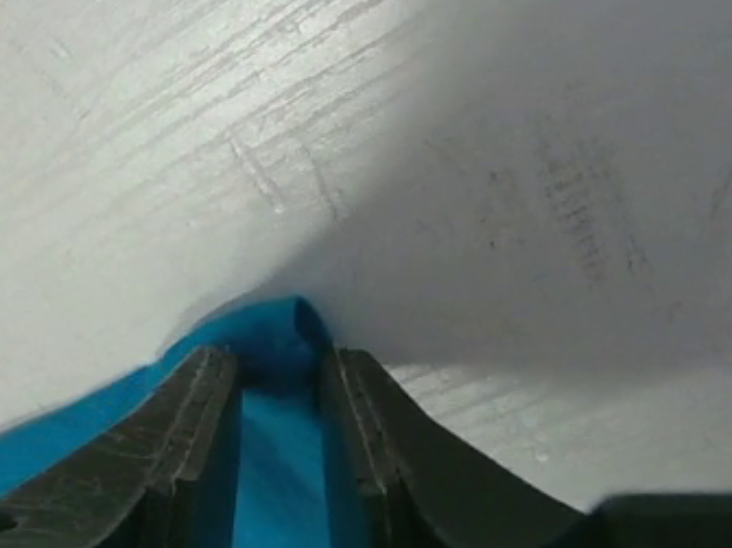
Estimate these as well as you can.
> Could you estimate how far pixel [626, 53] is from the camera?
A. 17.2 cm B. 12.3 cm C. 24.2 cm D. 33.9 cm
B. 12.3 cm
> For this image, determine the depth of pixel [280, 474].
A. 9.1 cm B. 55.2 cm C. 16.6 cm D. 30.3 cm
C. 16.6 cm
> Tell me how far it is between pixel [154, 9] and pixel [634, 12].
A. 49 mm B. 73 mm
B. 73 mm
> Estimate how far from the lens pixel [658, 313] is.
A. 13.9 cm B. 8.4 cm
A. 13.9 cm
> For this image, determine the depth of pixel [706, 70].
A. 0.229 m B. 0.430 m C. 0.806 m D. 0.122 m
D. 0.122 m
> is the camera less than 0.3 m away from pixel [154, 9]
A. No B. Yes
B. Yes
